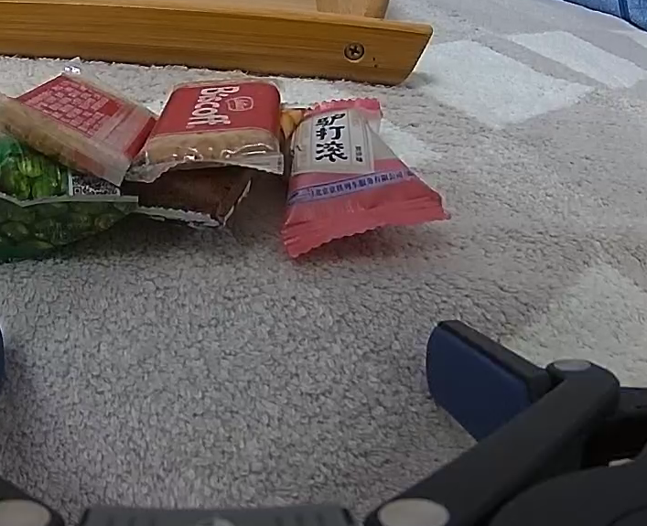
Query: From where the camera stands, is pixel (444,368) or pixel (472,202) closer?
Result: Should be pixel (444,368).
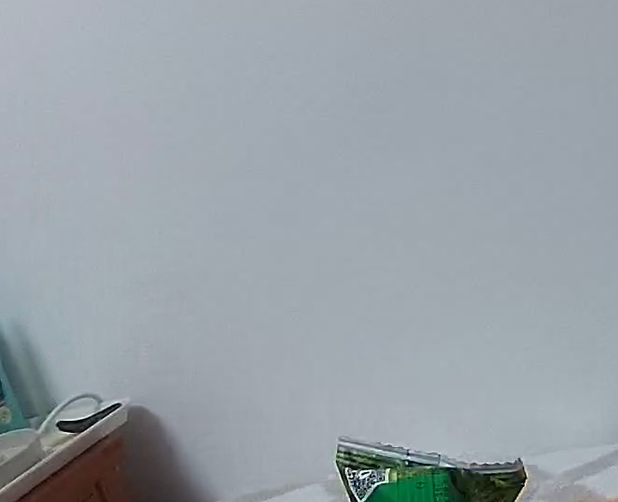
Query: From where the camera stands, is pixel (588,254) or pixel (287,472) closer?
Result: Should be pixel (588,254).
